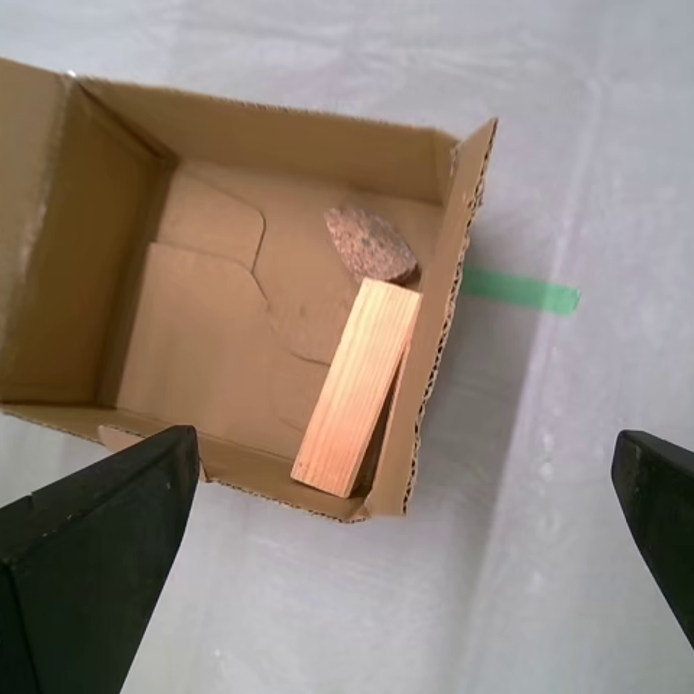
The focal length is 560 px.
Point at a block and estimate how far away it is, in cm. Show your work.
Position in the image: (379, 328)
Endpoints: (319, 487), (395, 286)
Apparent span = sqrt((395 - 319)**2 + (487 - 286)**2) = 215 px
True span ~ 12.2 cm
Distance = focal length * true span / apparent span = 560 * 12.2 / 215 = 31.8 cm
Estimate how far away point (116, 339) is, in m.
0.413
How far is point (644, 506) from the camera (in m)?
0.097
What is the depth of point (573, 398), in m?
0.364
